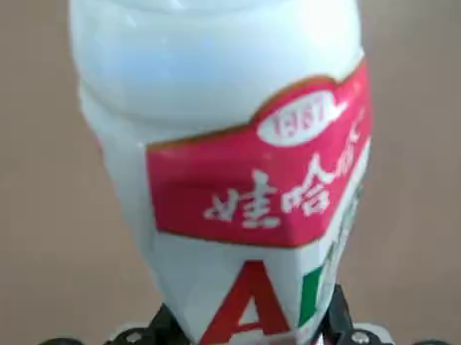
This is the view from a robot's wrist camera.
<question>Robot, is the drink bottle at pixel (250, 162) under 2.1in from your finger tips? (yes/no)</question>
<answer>no</answer>
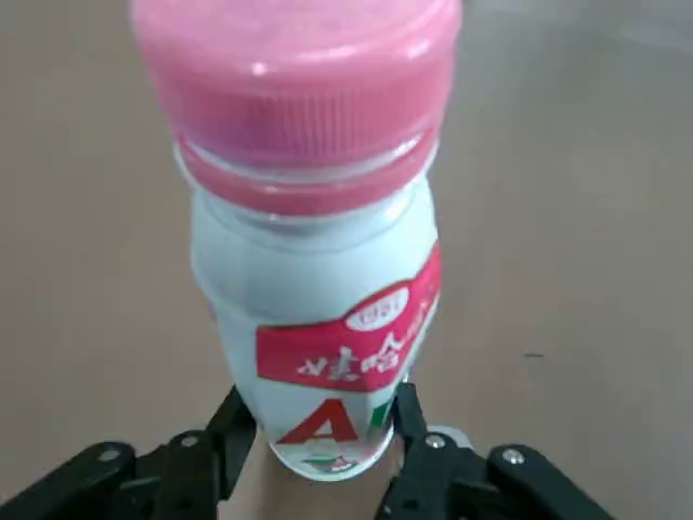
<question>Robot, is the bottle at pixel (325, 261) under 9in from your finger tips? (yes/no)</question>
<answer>yes</answer>
